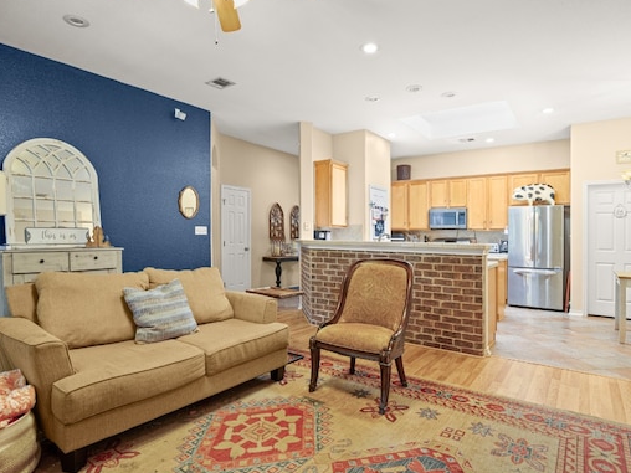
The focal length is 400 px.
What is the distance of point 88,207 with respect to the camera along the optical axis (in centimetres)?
404

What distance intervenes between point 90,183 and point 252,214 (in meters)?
3.40

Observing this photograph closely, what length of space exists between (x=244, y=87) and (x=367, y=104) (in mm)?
1547

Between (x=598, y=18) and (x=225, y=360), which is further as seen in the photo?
(x=598, y=18)

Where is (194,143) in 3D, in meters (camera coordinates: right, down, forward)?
(-1.57, -1.21, 5.09)

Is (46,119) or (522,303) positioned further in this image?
(522,303)

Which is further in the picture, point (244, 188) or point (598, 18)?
point (244, 188)

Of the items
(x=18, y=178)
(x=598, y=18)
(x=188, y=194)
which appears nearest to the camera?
(x=598, y=18)

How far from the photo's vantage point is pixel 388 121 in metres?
5.62

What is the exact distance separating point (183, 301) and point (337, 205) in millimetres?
3557

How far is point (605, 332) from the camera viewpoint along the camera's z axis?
187 inches

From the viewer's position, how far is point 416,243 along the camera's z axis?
4038mm

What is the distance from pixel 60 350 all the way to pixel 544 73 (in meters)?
4.62

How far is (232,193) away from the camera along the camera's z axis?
6.81m

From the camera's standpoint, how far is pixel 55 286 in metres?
2.41

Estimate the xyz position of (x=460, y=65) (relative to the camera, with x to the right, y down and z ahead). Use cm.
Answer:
(138, -164, 382)

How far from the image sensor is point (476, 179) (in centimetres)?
707

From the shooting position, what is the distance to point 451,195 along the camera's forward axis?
23.9ft

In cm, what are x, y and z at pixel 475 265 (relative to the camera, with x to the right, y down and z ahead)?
(147, 26, 374)

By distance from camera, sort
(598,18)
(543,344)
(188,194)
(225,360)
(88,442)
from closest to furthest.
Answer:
(88,442) < (225,360) < (598,18) < (543,344) < (188,194)

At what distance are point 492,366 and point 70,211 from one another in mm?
4188

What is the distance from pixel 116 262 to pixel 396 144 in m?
4.93

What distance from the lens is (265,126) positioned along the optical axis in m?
6.00
